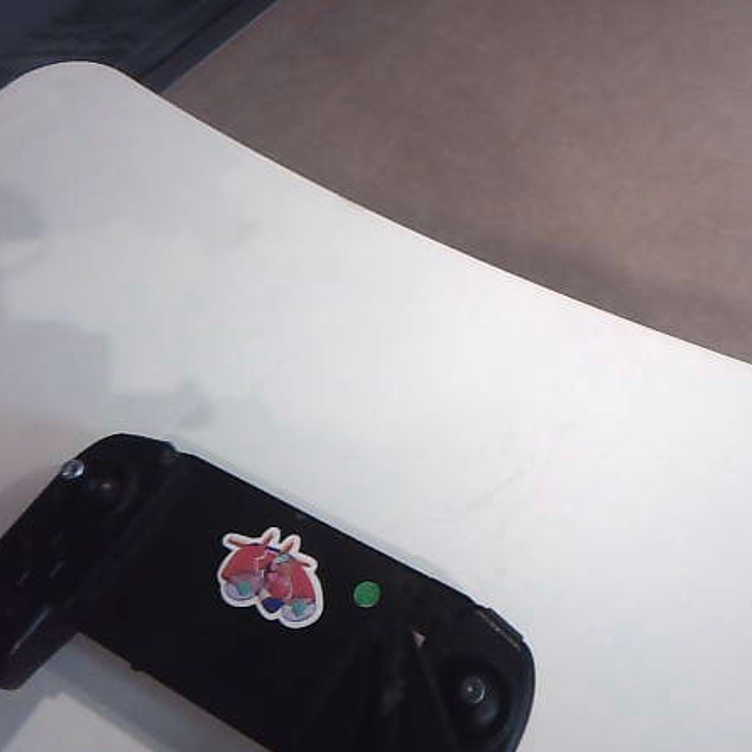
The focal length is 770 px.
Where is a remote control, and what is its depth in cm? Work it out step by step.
Pixel: (235, 621)
Edge pixels: (217, 716), (282, 501)
Span in the image = sqrt((282 - 217)**2 + (716 - 501)**2) = 225 px
True span ~ 8.3 cm
Distance from the camera = focal length * true span / span in the image = 770 * 8.3 / 225 = 28.4 cm
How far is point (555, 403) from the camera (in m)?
0.378
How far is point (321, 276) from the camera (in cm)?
42.1
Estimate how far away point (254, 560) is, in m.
0.308
